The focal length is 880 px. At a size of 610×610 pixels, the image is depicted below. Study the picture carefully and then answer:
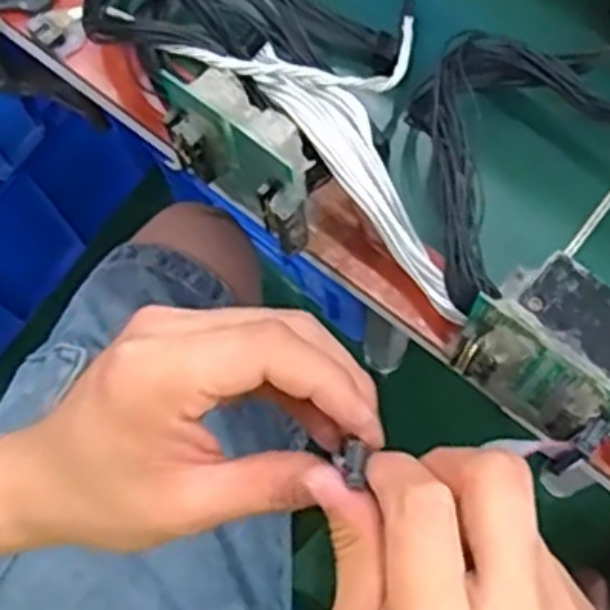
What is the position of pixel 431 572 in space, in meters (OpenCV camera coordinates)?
(0.036, 0.076, 0.248)

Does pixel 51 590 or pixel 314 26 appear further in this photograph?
pixel 51 590

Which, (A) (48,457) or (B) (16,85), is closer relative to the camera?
(A) (48,457)

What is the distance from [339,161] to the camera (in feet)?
1.12

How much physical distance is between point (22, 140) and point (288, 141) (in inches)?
25.74

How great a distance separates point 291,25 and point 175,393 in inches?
7.52

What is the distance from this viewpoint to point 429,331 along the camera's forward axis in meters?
0.36

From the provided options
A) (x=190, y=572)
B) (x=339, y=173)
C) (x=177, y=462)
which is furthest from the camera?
(x=190, y=572)

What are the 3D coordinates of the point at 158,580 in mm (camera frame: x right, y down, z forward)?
(-83, 157, 508)

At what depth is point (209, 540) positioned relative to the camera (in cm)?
52.5

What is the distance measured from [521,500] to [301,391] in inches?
3.08

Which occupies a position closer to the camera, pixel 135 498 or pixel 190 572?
pixel 135 498

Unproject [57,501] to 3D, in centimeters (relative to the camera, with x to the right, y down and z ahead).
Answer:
(-8.6, 6.9, 31.3)

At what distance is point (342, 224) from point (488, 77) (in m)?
0.09

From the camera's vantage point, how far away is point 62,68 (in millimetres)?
416

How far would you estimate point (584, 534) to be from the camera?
1001mm

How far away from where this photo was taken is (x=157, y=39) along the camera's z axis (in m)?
0.35

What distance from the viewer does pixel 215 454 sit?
1.013 ft

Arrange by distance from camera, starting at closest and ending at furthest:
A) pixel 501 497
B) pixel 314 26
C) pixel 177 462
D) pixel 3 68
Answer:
pixel 501 497 < pixel 177 462 < pixel 314 26 < pixel 3 68

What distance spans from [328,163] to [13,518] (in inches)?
6.82

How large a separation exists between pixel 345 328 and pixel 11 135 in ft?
1.54

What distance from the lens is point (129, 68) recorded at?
400 millimetres

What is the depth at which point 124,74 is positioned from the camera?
404 mm
